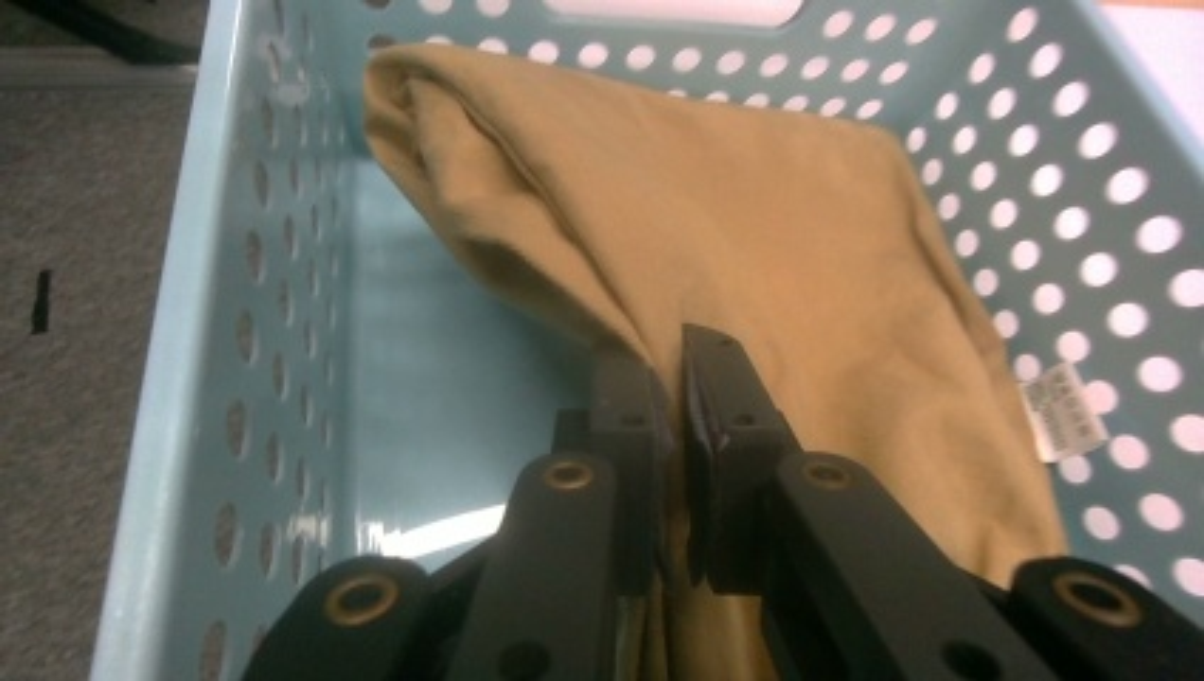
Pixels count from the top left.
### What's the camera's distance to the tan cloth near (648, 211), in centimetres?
About 13.2 centimetres.

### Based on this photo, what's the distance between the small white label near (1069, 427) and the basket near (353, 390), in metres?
Straight line: 0.198 metres.

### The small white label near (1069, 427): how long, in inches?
0.9 inches, roughly.

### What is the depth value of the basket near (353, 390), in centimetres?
I'd estimate 16.5 centimetres.

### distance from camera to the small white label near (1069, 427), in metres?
0.171 metres.

